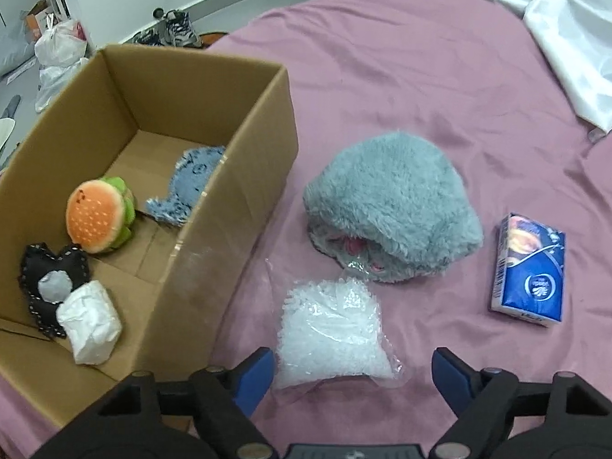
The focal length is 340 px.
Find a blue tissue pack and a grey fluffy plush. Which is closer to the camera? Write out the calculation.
Blue tissue pack: at (530, 275), depth ≈ 20.2 cm
Grey fluffy plush: at (394, 208), depth ≈ 16.2 cm
Compare the depths: 16.2 < 20.2
Closer: grey fluffy plush
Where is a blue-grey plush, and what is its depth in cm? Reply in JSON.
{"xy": [190, 181], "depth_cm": 19.3}
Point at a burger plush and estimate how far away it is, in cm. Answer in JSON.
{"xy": [99, 215], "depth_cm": 16.9}
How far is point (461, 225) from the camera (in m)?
0.169
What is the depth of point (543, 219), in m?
0.242
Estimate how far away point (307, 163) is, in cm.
23.2
